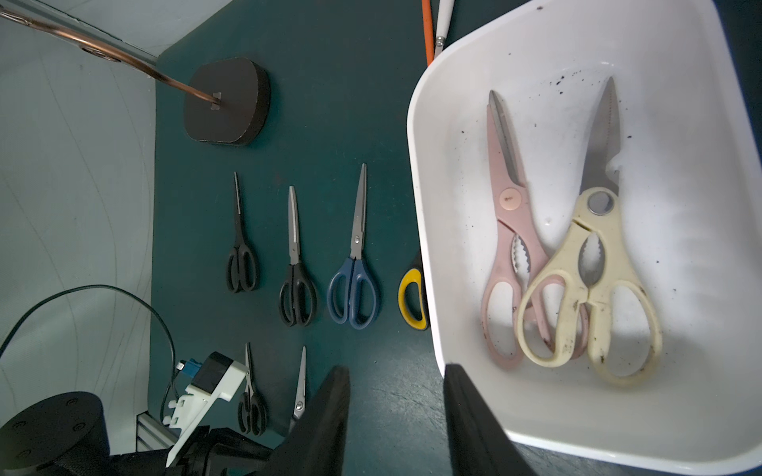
If y coordinates were measured upward from the bottom edge of the photo, which of the yellow-and-black scissors seen at (412,298) or the pink shears seen at (509,214) would have the larger y?
A. the pink shears
B. the yellow-and-black scissors

A

Suppose the camera faces due south. Is the pink shears seen at (509,214) on the east or west side of the blue scissors seen at (353,284)?
A. west
B. east

A

Should I tell a person facing the camera to turn to their right from the pink shears seen at (509,214) to find the blue scissors seen at (353,284)?
A. yes
B. no

A

